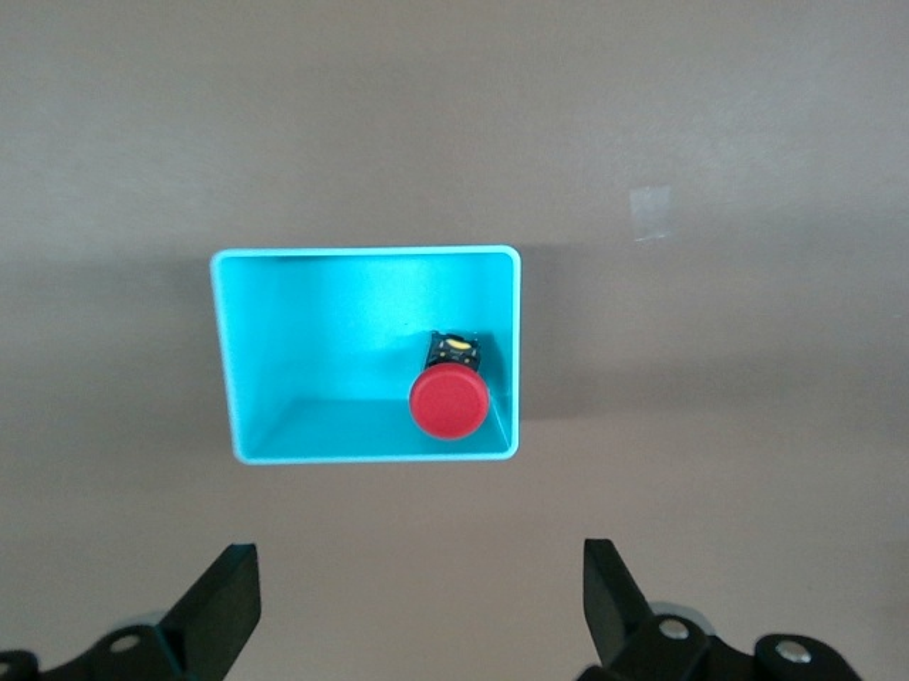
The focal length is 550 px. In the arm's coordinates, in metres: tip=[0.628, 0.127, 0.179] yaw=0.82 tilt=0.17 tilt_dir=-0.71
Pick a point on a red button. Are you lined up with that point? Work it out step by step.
Red button: pixel (449, 396)
Spot straight below the gripper: (435, 421)
Error right in the picture ≈ 0.008 m
Error up in the picture ≈ 0.012 m
Picture right, in the arm's axes = (cos(yaw), sin(yaw)) = (cos(0.82), sin(0.82)) = (0.682, 0.731)
Picture up, in the arm's axes = (-sin(yaw), cos(yaw)) = (-0.731, 0.682)
Move = error right × picture right + error up × picture up = 0.008 × (0.682, 0.731) + 0.012 × (-0.731, 0.682) = (-0.003, 0.014) m
Target = tip + move = (0.628, 0.127) + (-0.003, 0.014) = (0.625, 0.141) m
Distance to move = √((-0.003)² + 0.014²) = 0.014 m
Lined up (within 0.02 m)? 0.014 < 0.02, so yes
